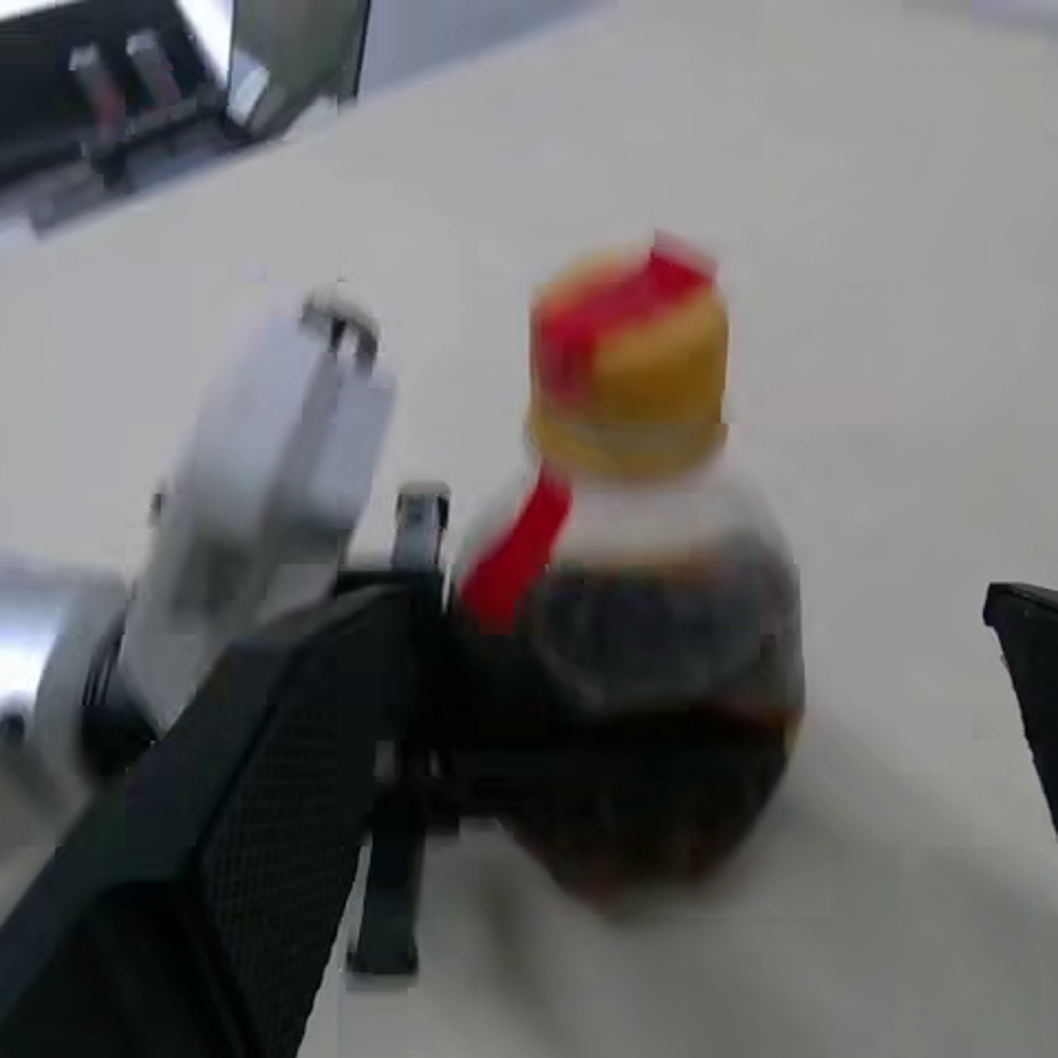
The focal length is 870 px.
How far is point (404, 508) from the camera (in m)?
0.20
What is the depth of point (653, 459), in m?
0.12
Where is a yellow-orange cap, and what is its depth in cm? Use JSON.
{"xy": [629, 353], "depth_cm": 11.2}
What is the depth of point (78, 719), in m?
0.17
